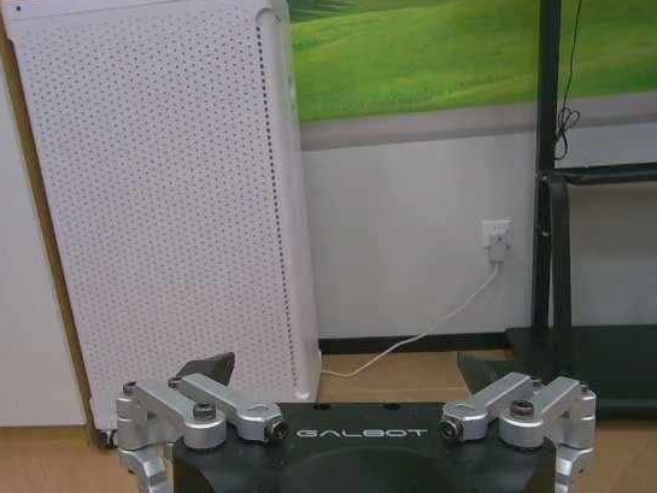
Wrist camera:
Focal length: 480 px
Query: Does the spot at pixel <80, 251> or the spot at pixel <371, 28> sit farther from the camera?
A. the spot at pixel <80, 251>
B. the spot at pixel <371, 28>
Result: B
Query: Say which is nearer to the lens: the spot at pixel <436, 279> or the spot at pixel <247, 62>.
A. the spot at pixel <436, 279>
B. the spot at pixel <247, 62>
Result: B
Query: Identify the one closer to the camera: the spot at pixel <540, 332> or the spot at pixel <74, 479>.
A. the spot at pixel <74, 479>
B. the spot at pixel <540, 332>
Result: A
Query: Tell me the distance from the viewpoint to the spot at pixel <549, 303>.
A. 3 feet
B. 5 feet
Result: B
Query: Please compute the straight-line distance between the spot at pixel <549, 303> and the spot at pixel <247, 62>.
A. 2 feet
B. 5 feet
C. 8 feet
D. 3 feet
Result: D
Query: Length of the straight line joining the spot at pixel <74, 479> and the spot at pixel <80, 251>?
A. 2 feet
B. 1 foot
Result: A
